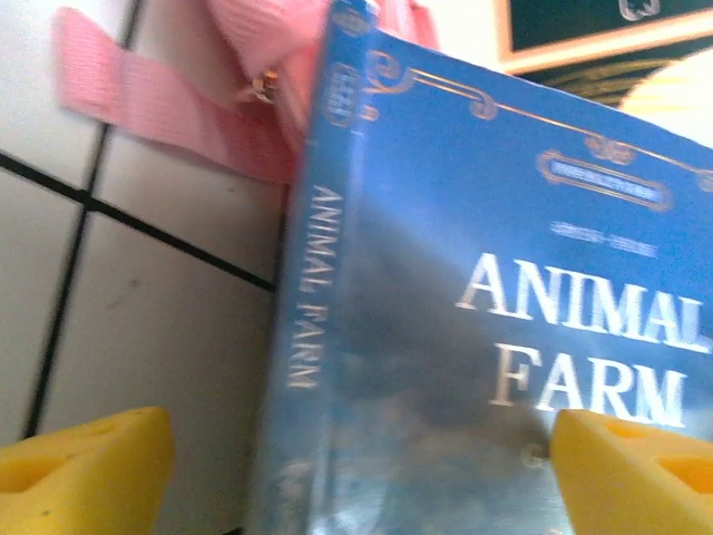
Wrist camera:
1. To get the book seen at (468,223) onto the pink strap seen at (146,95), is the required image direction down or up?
up
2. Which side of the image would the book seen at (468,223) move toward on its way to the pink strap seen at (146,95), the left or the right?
left
